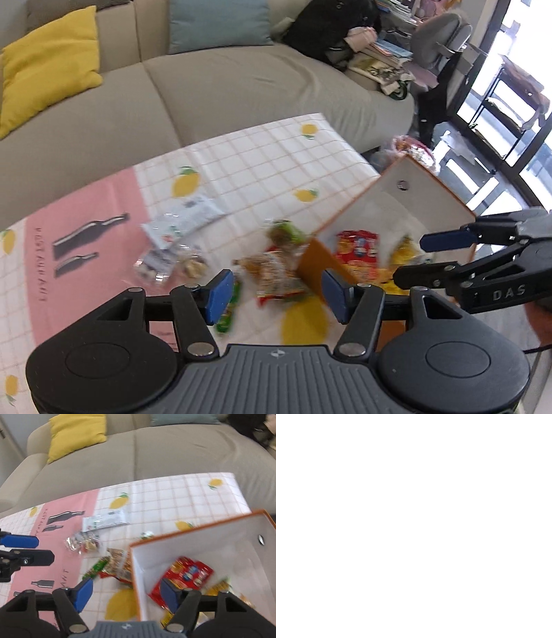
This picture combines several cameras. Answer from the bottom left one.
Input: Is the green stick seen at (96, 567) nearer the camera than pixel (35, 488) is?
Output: Yes.
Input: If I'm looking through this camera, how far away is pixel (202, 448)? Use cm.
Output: 63.1
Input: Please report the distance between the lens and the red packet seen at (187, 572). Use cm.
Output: 31.3
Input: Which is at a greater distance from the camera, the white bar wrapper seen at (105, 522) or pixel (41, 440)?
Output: pixel (41, 440)
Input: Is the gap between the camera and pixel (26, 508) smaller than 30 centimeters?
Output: No.
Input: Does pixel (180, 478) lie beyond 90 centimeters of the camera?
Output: No.
